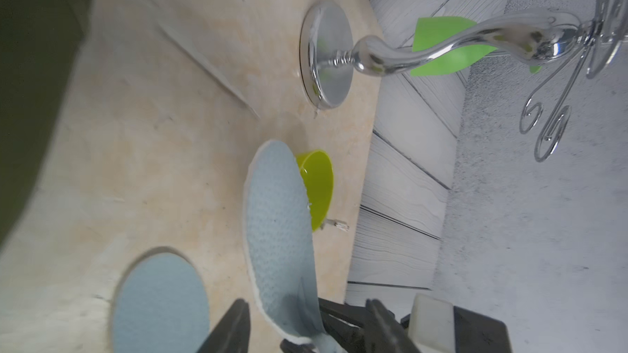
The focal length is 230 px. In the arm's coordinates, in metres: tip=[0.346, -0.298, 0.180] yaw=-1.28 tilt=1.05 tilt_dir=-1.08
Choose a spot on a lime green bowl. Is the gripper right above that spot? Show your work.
Lime green bowl: pixel (314, 161)
Going straight down, the gripper lands at: (110, 209)
Error right in the image: about 0.240 m
Error up in the image: about -0.014 m, ignoring height (the point only appears above the landing spot because of the viewpoint)
Image right, in the arm's axes = (cos(yaw), sin(yaw)) = (cos(-1.28), sin(-1.28)) = (0.287, -0.958)
Image up, in the arm's axes = (-sin(yaw), cos(yaw)) = (0.958, 0.287)
Move = error right * image right + error up * image up = 0.240 * (0.287, -0.958) + (-0.014) * (0.958, 0.287) = (0.055, -0.234) m
Target = tip + move = (0.346, -0.298) + (0.055, -0.234) = (0.401, -0.532) m
Distance to move = sqrt(0.055^2 + (-0.234)^2) = 0.240 m
Lined up (within 0.02 m)? 0.240 >= 0.02, so no
